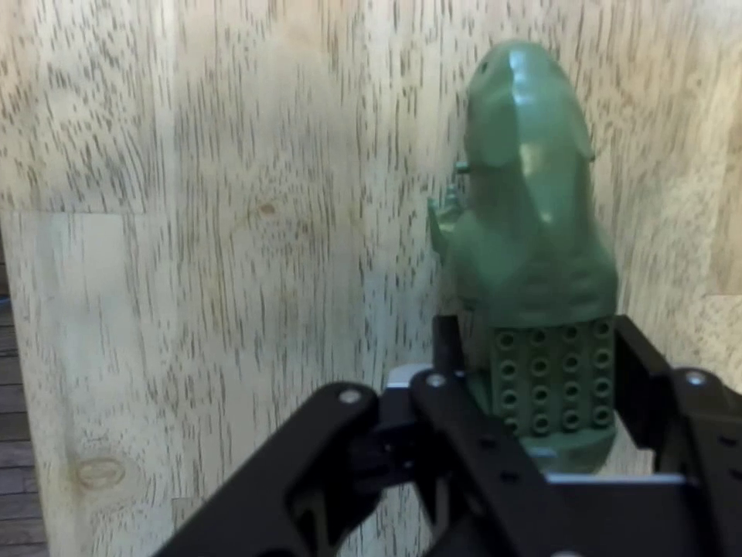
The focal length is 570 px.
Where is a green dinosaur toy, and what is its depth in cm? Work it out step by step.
Pixel: (517, 238)
Opposite edges: (452, 276), (606, 245)
Size in the image = √((606 - 452)² + (276 - 245)²) = 157 px
True size ≈ 3.8 cm
Distance from the camera = focal length · true size / size in the image = 570 · 3.8 / 157 = 13.8 cm
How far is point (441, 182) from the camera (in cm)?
18.3
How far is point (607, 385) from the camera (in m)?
0.140
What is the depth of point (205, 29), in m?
0.161
